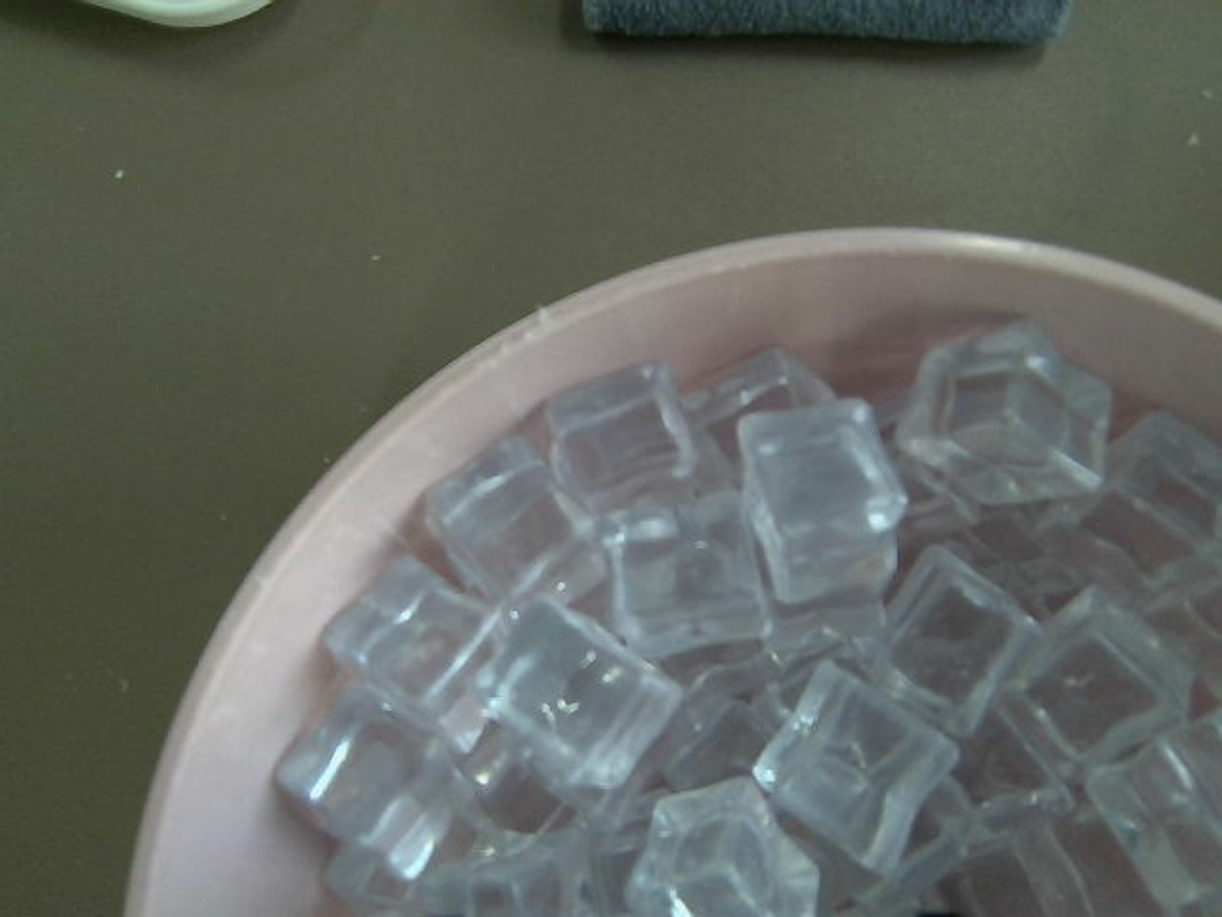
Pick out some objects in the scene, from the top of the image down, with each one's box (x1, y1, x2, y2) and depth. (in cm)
1. pink plastic bowl: [126, 229, 1222, 917]; 12.9 cm
2. clear plastic ice cube: [897, 321, 1111, 504]; 13.3 cm
3. clear plastic ice cube: [684, 348, 834, 468]; 14.7 cm
4. clear plastic ice cube: [544, 363, 697, 512]; 14.7 cm
5. clear plastic ice cube: [739, 399, 907, 604]; 14.0 cm
6. clear plastic ice cube: [426, 436, 605, 602]; 14.7 cm
7. clear plastic ice cube: [605, 491, 768, 659]; 14.7 cm
8. clear plastic ice cube: [874, 546, 1041, 736]; 14.9 cm
9. clear plastic ice cube: [325, 558, 496, 751]; 14.3 cm
10. clear plastic ice cube: [1004, 588, 1193, 776]; 14.2 cm
11. clear plastic ice cube: [475, 598, 682, 789]; 14.5 cm
12. clear plastic ice cube: [752, 663, 959, 873]; 15.0 cm
13. clear plastic ice cube: [275, 686, 453, 877]; 14.8 cm
14. clear plastic ice cube: [1086, 713, 1222, 913]; 13.6 cm
15. clear plastic ice cube: [626, 778, 819, 917]; 15.2 cm

